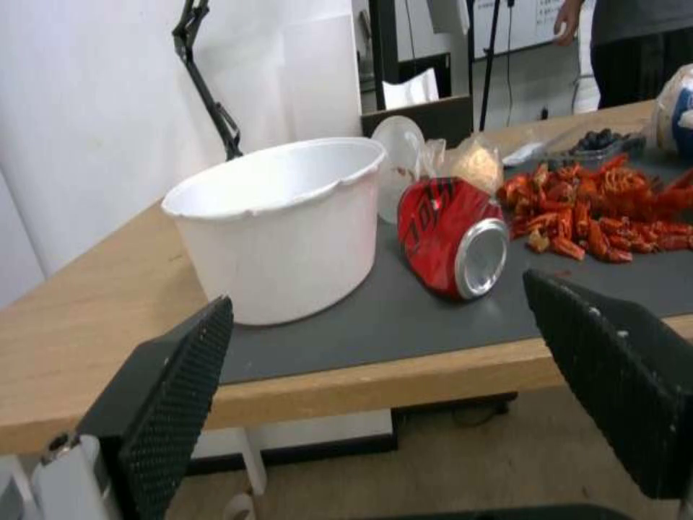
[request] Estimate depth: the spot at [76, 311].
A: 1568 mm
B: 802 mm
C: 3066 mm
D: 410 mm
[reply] D: 410 mm
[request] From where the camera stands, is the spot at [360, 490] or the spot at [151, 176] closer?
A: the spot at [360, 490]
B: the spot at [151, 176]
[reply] B: the spot at [151, 176]
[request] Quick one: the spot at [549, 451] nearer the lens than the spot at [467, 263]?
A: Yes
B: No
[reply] B: No
